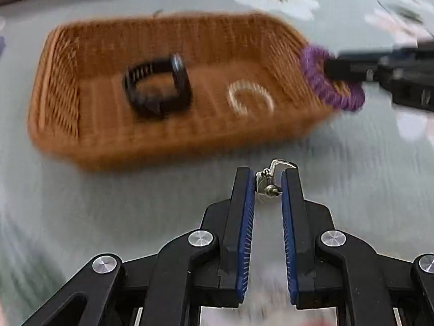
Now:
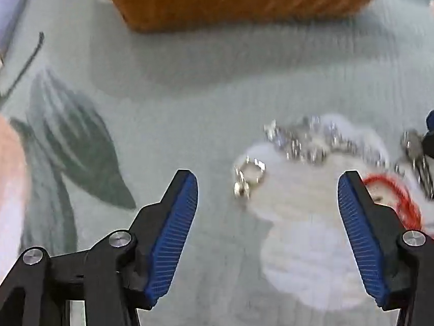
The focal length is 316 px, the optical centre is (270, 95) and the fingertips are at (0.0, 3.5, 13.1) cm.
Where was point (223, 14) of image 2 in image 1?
[168, 155]
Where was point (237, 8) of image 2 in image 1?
[181, 151]
